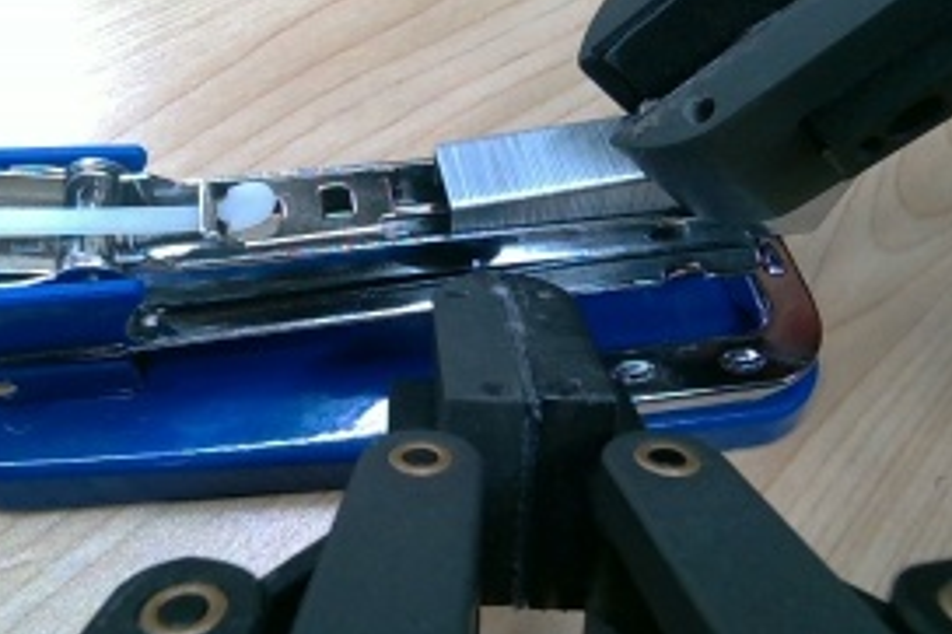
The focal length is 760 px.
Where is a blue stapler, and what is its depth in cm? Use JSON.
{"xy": [176, 324], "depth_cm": 10.1}
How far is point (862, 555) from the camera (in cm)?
11.5
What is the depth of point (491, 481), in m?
0.06
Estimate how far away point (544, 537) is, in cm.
6.4
